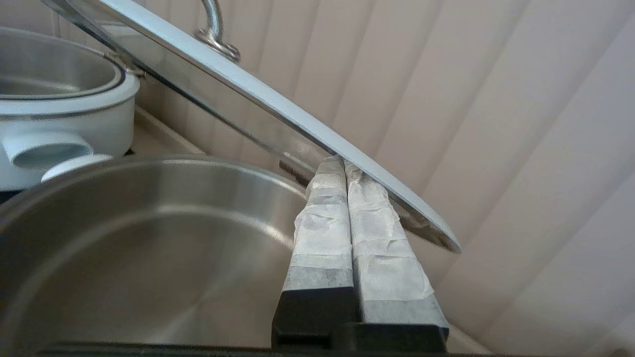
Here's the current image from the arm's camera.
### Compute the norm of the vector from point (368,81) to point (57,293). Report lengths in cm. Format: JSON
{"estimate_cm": 39.0}

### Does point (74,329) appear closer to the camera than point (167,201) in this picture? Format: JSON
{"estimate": true}

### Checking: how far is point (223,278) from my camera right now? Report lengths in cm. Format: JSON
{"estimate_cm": 36.8}

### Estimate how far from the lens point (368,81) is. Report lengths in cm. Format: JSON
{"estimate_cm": 38.9}

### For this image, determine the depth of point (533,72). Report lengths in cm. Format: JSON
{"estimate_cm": 29.5}

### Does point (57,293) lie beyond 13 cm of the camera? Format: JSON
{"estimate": true}

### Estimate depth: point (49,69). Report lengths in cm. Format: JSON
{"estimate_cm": 55.6}

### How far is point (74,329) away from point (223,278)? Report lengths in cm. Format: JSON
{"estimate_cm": 14.0}

